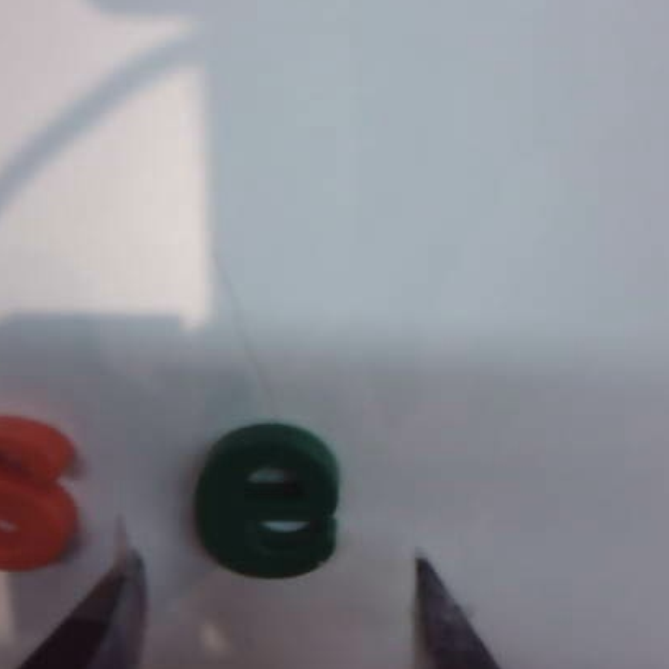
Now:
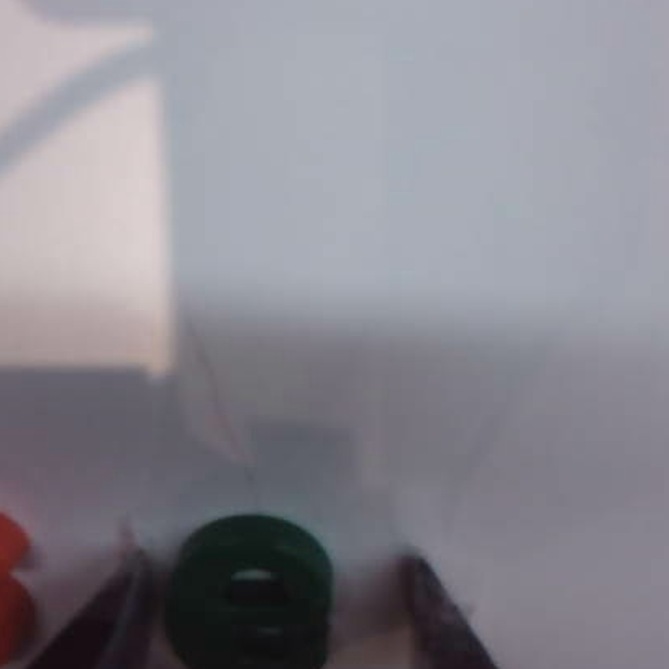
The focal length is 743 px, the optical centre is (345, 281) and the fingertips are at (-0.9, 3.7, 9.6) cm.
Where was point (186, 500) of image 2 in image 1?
[214, 415]
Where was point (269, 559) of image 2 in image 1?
[284, 456]
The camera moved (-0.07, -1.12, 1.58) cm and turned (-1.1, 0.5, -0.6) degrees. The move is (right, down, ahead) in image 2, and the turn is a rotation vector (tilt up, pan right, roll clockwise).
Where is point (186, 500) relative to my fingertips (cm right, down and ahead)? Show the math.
Same point in image 1: (214, 415)
Lens distortion: small
With the camera's turn undone = (214, 415) rotated by (1.1, -0.5, 0.6) degrees = (206, 399)
Shift in y = 399 - 500 = -101 px
Pixels from centre = 399 - 281 = 118 px
Depth = (focal length * move down - pixels from centre * move ahead) / shift = (743 * (-1.12) - 118 * 1.58) / (-101) = (-832.16 - 186.44) / (-101) = -1018.6 / (-101) = 10.1 cm
Right of the camera = (x - centre x) * depth / focal length = (186 - 345) * 10.1 / 743 = -2.2 cm
Down from the camera = (y - centre y) * depth / focal length = (500 - 281) * 10.1 / 743 = 3.0 cm
Offset = (right, down, depth) - fingertips = (-2.2, 3.0, 10.1) - (-0.9, 3.7, 9.6) = (-1.3, -0.7, 0.5) cm
Between the fingers? maybe
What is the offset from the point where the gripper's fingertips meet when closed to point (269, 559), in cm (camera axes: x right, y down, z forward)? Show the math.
Same point in image 1: (284, 456)
Lens distortion: small
With the camera's turn undone = (284, 456) rotated by (1.1, -0.5, 0.6) degrees = (276, 440)
Shift in y = 440 - 559 = -119 px
Pixels from centre = 440 - 281 = 159 px
Depth = (focal length * move down - pixels from centre * move ahead) / shift = (743 * (-1.12) - 159 * 1.58) / (-119) = (-832.16 - 251.22) / (-119) = -1083.38 / (-119) = 9.1 cm
Right of the camera = (x - centre x) * depth / focal length = (269 - 345) * 9.1 / 743 = -0.9 cm
Down from the camera = (y - centre y) * depth / focal length = (559 - 281) * 9.1 / 743 = 3.4 cm
Offset = (right, down, depth) - fingertips = (-0.9, 3.4, 9.1) - (-0.9, 3.7, 9.6) = (0.0, -0.3, -0.5) cm
Between the fingers? yes
